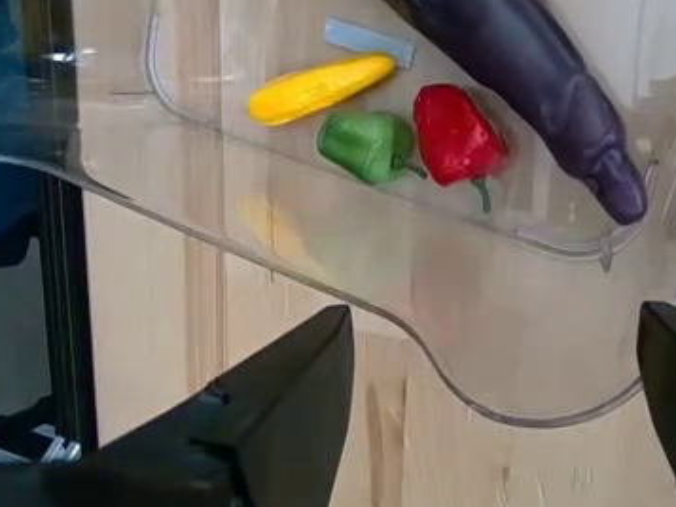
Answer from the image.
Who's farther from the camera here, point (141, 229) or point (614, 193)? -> Point (141, 229)
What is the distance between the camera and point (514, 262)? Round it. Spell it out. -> Twenty-three centimetres
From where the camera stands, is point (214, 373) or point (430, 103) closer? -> Point (430, 103)
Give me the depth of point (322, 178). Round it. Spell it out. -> Twenty-seven centimetres
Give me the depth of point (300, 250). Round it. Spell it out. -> Twenty-eight centimetres
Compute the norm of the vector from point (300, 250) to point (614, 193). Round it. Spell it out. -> Fourteen centimetres
